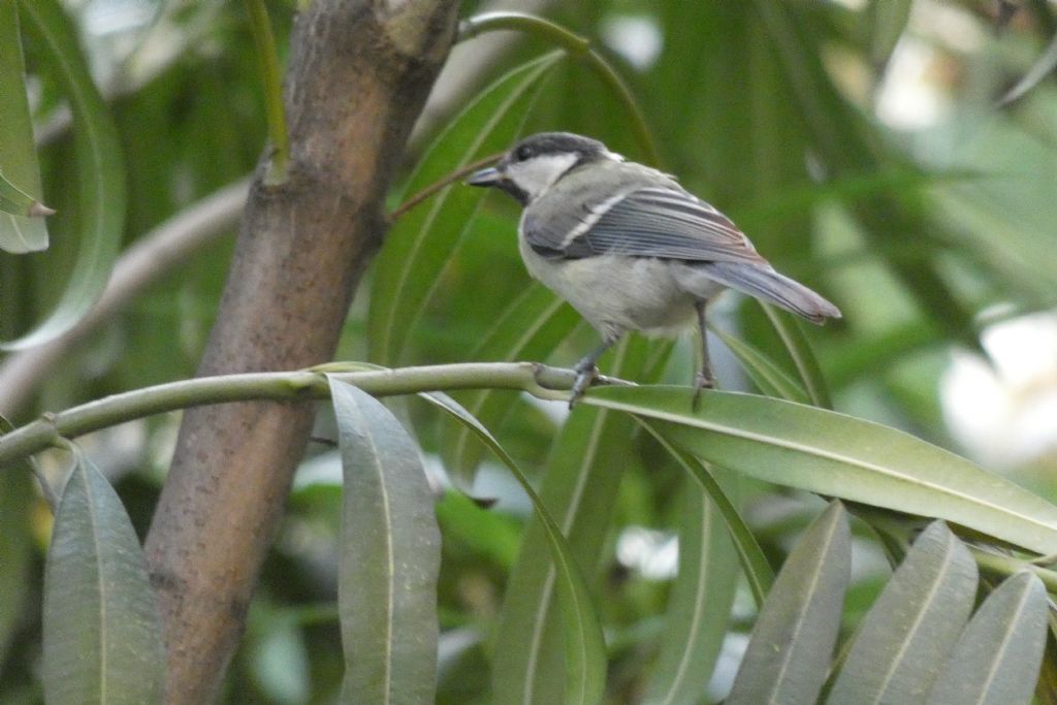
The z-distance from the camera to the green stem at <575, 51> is 58.0 cm.
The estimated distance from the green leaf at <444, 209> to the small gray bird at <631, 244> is 6.2 cm.
